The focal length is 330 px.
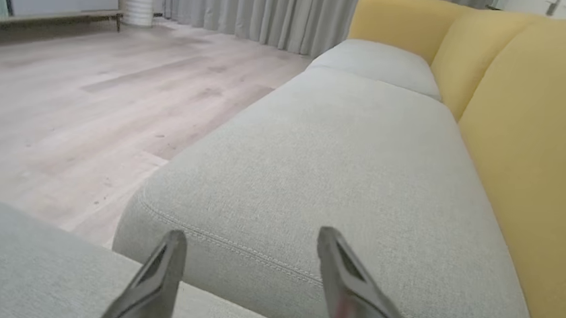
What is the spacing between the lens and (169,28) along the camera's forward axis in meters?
3.223

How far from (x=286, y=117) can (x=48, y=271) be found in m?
0.550

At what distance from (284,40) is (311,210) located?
10.490 feet

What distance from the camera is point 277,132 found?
643mm

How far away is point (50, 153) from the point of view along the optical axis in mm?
1032

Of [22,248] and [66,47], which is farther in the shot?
[66,47]

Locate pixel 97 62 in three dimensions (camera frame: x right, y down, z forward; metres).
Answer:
(-1.074, -0.560, 1.924)

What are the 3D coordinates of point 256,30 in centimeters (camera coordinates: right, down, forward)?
(-26.8, -123.7, 345.4)

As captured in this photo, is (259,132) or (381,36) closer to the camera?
(259,132)

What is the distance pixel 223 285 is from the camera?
14.93 inches

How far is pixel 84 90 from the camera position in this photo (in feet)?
5.042

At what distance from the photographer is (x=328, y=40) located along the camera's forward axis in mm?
3326

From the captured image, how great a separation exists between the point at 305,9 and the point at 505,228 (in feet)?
9.990

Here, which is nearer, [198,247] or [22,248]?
[22,248]

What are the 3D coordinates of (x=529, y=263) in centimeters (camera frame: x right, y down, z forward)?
(36.4, 15.5, 50.0)

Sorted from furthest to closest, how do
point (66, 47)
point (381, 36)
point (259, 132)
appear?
point (381, 36) → point (66, 47) → point (259, 132)

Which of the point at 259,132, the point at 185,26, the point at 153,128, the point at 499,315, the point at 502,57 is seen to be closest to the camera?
the point at 499,315

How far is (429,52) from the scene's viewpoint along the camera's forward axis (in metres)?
2.319

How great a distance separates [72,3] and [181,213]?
2422 millimetres

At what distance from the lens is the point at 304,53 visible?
340.8cm

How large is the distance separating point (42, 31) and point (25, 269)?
269.3 centimetres

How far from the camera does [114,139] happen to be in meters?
1.205

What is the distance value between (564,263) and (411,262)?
0.211m
